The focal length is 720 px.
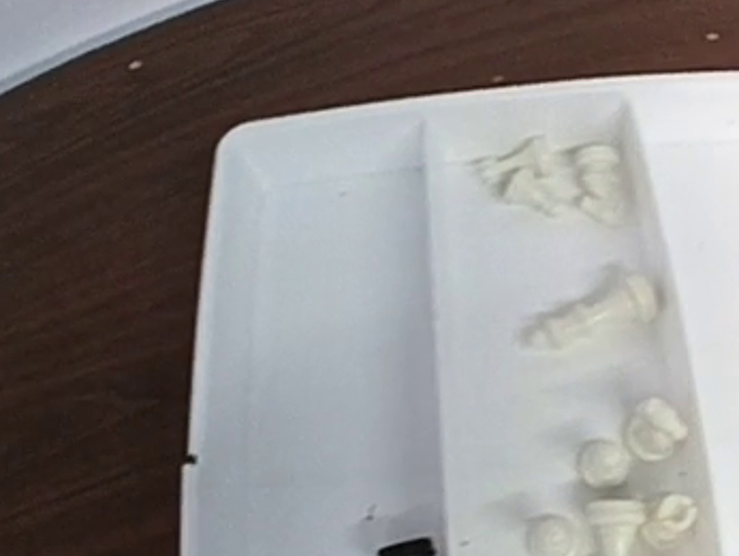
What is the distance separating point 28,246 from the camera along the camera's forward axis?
0.343 m

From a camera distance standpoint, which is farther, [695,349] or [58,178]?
[58,178]

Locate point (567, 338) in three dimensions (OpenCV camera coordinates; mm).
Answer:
(70, 21, 248)

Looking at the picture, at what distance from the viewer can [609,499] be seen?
0.222m

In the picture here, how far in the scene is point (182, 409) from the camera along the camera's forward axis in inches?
10.93

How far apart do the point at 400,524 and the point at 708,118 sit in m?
0.203

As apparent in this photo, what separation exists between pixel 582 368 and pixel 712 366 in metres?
0.048

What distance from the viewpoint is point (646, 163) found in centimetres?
25.6

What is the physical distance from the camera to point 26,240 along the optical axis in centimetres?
34.7

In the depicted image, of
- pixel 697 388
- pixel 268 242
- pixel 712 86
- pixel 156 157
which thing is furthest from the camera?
pixel 156 157

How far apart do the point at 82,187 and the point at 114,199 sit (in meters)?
0.026

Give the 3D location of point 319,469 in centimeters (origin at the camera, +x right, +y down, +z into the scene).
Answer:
(-1.9, 6.8, 25.0)

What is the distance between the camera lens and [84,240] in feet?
1.100

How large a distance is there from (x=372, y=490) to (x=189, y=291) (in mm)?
122

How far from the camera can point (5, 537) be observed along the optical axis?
269mm

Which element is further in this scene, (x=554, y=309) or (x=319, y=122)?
(x=319, y=122)

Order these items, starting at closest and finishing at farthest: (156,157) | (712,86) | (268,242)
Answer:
(712,86) < (268,242) < (156,157)

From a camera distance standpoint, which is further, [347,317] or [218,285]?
[347,317]

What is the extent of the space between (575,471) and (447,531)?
0.048 metres

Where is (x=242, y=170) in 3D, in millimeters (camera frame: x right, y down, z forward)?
(-52, -44, 289)

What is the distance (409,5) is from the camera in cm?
36.6

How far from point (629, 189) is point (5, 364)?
11.36 inches

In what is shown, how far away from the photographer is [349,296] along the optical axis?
0.281m
